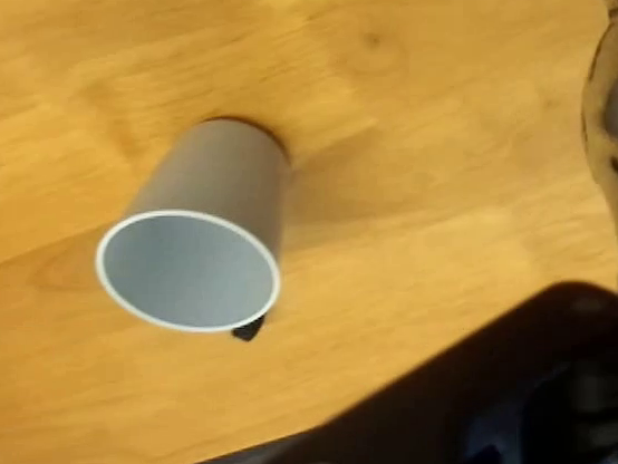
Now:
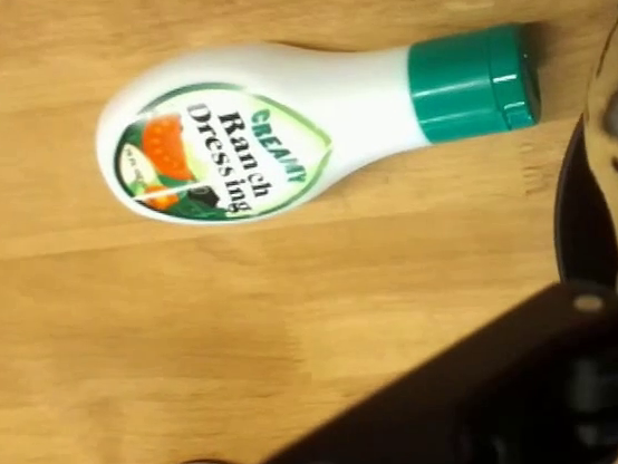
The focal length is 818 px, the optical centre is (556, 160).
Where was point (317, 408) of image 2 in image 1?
[289, 39]
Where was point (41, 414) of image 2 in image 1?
[48, 113]
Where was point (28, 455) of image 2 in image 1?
[54, 158]
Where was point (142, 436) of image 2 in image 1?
[145, 111]
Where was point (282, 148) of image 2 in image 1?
out of view
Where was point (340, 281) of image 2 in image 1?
out of view
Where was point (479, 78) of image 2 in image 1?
out of view
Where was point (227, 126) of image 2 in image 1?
out of view
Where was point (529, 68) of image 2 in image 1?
out of view
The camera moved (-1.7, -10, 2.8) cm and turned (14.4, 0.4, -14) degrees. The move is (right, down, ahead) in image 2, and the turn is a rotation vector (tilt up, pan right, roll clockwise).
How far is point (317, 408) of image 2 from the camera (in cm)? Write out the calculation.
Same point in image 1: (289, 39)
Lens distortion: small
Corrected for the turn = (289, 39) rotated by (-14.4, -0.4, 14) degrees = (299, 183)
Parallax in y = 183 - 408 = -225 px
Pixels from centre = 183 - 160 = 23 px
Depth = (focal length * move down - pixels from centre * move ahead) / parallax = (818 * (-10) - 23 * 2.8) / (-225) = (-8180 - 64.4) / (-225) = -8244.4 / (-225) = 36.6 cm
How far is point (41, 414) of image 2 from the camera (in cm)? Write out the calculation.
Same point in image 1: (48, 113)
Lens distortion: small
Corrected for the turn = (48, 113) rotated by (-14.4, -0.4, 14) degrees = (43, 195)
Parallax in y = 195 - 414 = -219 px
Pixels from centre = 195 - 160 = 35 px
Depth = (focal length * move down - pixels from centre * move ahead) / parallax = (818 * (-10) - 35 * 2.8) / (-219) = (-8180 - 98) / (-219) = -8278 / (-219) = 37.8 cm
